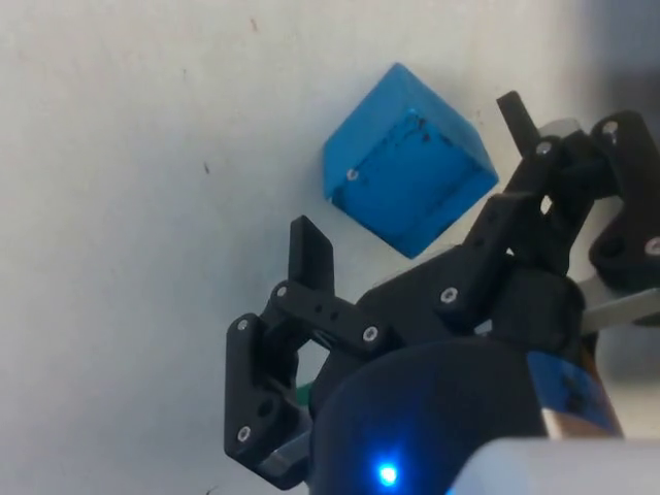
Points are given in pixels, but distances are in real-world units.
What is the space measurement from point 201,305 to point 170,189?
2.83 inches

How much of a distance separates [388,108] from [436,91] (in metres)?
0.044

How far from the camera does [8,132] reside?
0.916 feet

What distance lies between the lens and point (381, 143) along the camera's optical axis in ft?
0.756

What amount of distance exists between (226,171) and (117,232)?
0.215ft

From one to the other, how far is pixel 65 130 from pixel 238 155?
0.076 m

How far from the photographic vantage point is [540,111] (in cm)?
28.0

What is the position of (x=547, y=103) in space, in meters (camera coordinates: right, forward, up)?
(0.095, 0.278, 0.068)

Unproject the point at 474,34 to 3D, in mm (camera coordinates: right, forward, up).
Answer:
(59, 261, 92)

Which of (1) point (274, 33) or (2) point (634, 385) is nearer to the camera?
(1) point (274, 33)

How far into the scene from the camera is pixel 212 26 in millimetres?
256

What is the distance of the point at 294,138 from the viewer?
285 millimetres

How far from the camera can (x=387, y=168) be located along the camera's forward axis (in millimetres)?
236

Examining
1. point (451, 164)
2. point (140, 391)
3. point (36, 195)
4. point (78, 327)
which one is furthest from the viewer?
point (140, 391)

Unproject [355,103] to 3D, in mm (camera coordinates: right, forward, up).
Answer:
(10, 276, 68)

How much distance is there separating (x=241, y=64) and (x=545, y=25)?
126mm

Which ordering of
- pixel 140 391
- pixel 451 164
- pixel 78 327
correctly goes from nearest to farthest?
pixel 451 164
pixel 78 327
pixel 140 391

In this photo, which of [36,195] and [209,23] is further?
[36,195]

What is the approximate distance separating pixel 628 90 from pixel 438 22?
0.297ft

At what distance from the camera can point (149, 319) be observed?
34.4 centimetres

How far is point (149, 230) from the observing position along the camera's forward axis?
0.311 m

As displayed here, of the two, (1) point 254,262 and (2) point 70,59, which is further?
(1) point 254,262

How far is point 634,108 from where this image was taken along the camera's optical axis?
280 millimetres
